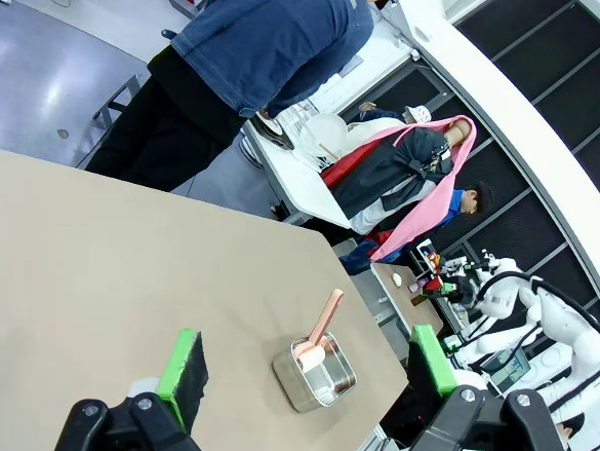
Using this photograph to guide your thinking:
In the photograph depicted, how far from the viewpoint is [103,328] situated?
15.24 inches

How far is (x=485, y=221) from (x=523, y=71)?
1.893 metres

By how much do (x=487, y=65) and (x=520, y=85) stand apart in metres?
0.491

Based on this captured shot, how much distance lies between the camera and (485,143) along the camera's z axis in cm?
404.1

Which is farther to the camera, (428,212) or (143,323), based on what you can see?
(428,212)

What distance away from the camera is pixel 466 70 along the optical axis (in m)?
4.013

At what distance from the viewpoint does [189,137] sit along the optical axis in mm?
1075

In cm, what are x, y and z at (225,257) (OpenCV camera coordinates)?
(-14.4, 6.1, 70.6)

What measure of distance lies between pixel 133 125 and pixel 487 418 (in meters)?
1.310

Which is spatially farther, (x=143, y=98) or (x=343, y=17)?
(x=143, y=98)

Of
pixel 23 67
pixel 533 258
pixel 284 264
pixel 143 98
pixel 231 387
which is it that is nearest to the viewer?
pixel 231 387

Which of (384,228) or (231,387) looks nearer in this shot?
(231,387)

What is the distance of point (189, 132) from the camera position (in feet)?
3.502

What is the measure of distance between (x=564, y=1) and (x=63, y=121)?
547.0 cm

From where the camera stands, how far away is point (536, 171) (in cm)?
352.4

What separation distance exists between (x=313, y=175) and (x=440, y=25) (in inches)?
151.08

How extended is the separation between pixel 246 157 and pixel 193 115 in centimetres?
243.1

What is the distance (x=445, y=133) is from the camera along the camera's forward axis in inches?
81.04

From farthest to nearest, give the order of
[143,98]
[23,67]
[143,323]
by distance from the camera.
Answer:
[23,67]
[143,98]
[143,323]

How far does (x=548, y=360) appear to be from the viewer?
113.22 inches

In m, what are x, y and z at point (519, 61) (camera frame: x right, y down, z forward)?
(2.635, -1.990, 3.642)

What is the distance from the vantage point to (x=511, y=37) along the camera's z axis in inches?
145.58

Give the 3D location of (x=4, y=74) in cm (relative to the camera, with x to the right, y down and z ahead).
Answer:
(-161.0, -83.2, 144.8)
